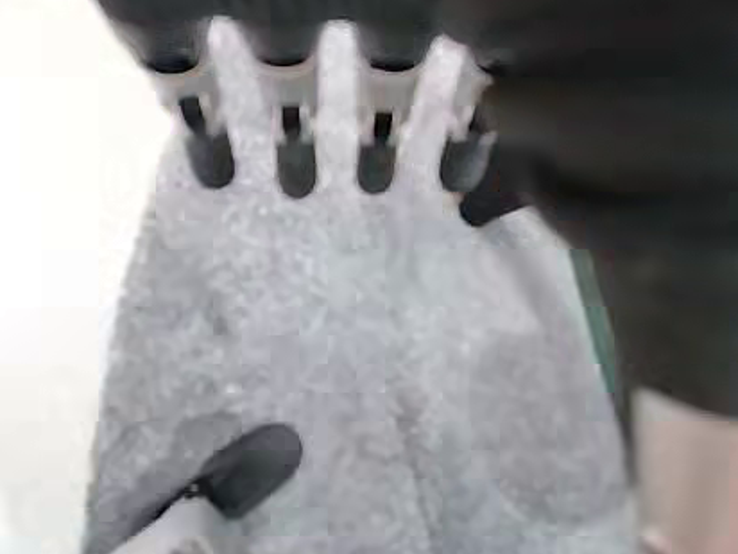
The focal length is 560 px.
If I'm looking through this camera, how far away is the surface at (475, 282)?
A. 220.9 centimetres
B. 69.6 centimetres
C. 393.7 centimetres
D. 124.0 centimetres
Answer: B. 69.6 centimetres
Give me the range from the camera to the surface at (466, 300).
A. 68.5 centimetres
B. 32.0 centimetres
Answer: A. 68.5 centimetres
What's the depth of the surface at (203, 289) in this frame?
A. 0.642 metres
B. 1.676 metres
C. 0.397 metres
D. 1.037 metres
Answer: A. 0.642 metres
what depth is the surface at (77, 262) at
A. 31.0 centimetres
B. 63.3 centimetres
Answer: B. 63.3 centimetres
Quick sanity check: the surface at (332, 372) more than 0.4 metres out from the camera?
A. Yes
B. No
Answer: A. Yes
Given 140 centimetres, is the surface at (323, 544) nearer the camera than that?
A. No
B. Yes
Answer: B. Yes
